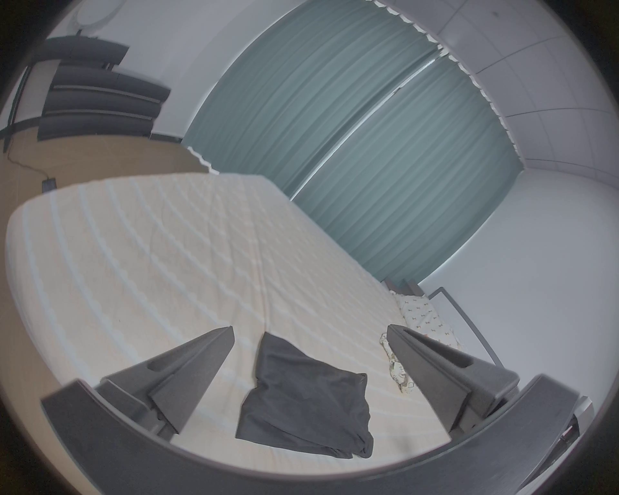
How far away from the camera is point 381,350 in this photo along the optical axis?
642mm

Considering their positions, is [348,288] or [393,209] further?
[393,209]

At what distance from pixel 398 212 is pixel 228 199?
156.9 cm

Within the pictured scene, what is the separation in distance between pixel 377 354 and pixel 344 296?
0.30 meters

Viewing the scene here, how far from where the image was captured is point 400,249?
1.72 metres

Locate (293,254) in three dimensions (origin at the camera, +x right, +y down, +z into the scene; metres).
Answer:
(-0.068, 0.030, 0.714)

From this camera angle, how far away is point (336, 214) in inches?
65.23

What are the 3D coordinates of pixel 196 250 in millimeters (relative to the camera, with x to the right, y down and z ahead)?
(-276, 7, 363)

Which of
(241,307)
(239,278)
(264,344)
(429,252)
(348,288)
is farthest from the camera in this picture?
(429,252)

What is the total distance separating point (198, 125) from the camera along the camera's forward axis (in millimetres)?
1413

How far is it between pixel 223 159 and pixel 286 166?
72.2cm

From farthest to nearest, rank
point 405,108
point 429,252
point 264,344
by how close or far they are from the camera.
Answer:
point 429,252
point 405,108
point 264,344

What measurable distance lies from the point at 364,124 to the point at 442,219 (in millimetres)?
1282

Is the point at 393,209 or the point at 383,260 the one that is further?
the point at 383,260

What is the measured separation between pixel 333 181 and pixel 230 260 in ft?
4.51

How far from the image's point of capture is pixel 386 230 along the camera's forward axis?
5.439ft

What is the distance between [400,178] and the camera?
144.0 centimetres

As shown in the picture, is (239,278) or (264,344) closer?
(264,344)

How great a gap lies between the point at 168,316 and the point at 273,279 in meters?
0.31

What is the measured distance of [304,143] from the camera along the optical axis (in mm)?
1435

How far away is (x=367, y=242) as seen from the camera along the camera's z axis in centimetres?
172.8

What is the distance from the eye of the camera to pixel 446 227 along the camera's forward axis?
5.066 feet

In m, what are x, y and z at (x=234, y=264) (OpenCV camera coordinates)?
(-0.200, 0.046, 0.427)
